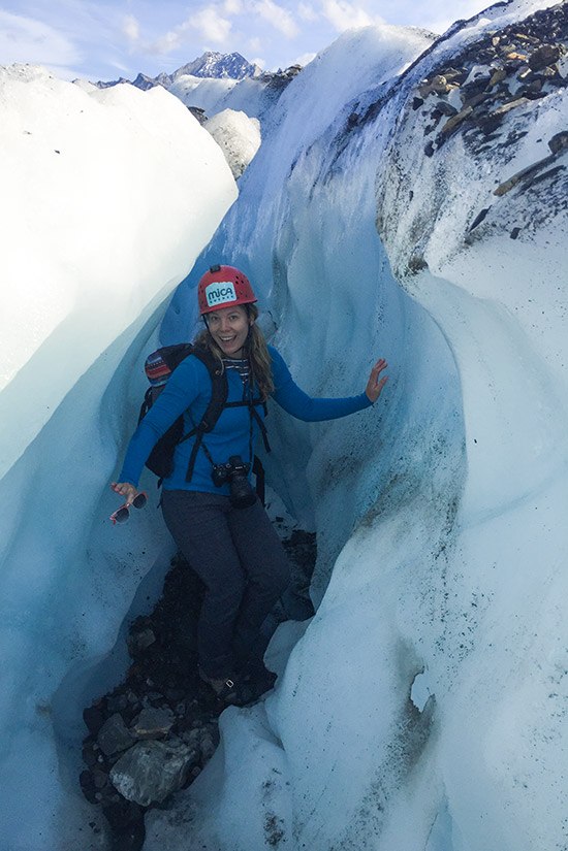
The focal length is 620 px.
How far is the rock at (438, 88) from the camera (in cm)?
251.0
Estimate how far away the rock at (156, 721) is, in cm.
293.4
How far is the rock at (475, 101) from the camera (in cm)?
229.1
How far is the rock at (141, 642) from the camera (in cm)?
334.0
